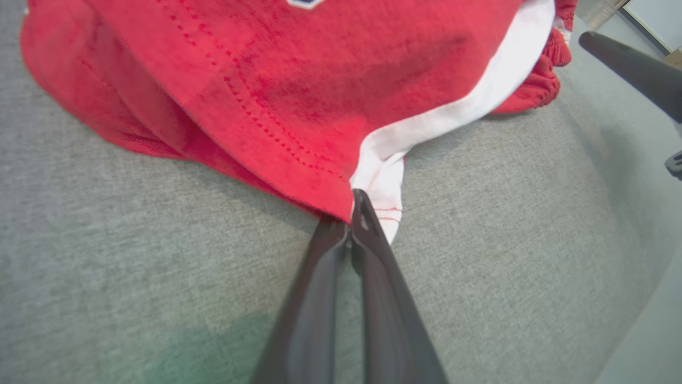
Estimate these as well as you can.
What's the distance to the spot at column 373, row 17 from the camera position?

3.4 inches

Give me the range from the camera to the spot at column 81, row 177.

3.1 inches

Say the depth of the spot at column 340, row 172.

4.0 inches

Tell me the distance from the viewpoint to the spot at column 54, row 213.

2.8 inches

